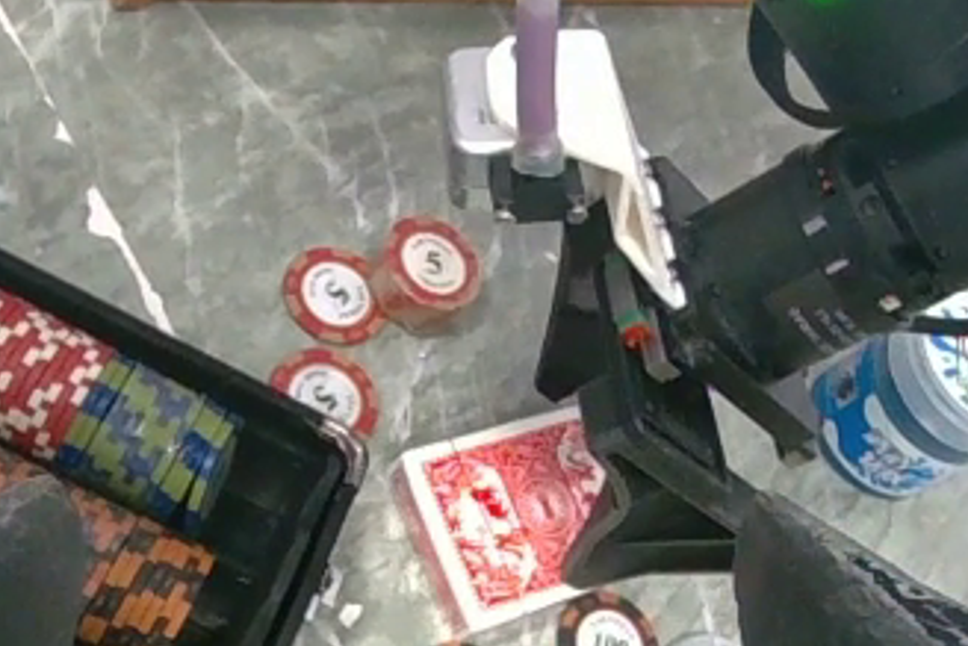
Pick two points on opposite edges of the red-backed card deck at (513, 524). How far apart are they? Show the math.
Actual size ≈ 6.4 cm
Edge pixels: (483, 433), (542, 609)
Apparent size = √((542 − 483)² + (609 − 433)²) = 186 px
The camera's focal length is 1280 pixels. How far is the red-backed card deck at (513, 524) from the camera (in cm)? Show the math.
Distance from the camera = focal length × actual size / apparent size = 1280 × 6.4 / 186 = 44.0 cm
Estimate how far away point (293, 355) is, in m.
0.45
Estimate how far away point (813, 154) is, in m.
0.35
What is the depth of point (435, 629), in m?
0.43
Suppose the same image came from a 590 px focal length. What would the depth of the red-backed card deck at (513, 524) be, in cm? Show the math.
Distance from the camera = focal length × actual size / apparent size = 590 × 6.4 / 186 = 20.3 cm
